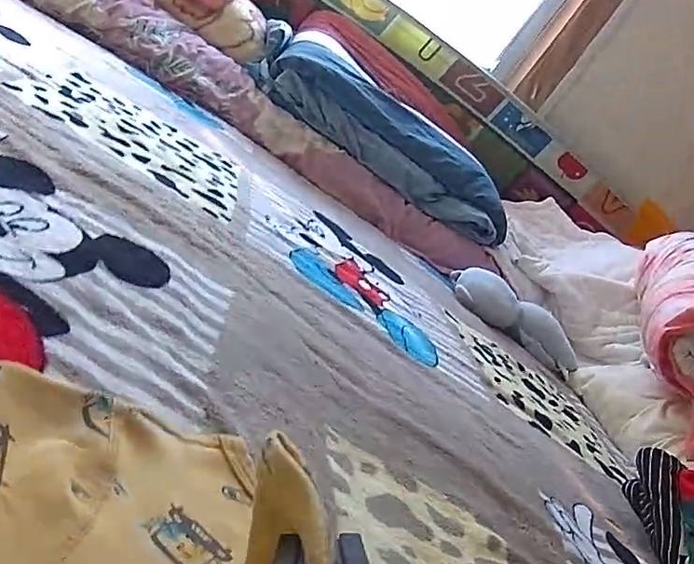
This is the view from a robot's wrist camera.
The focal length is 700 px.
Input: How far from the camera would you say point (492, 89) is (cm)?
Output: Its depth is about 169 centimetres.
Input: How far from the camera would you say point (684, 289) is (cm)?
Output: Its depth is about 100 centimetres.
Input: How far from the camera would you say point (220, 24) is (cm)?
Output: Its depth is about 124 centimetres.
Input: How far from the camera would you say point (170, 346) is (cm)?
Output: Its depth is about 36 centimetres.
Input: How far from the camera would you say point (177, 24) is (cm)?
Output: Its depth is about 118 centimetres.
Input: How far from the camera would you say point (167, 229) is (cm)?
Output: Its depth is about 51 centimetres.
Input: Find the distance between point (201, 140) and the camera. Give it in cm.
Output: It's 92 centimetres away.
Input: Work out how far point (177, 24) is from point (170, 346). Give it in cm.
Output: About 99 centimetres apart.
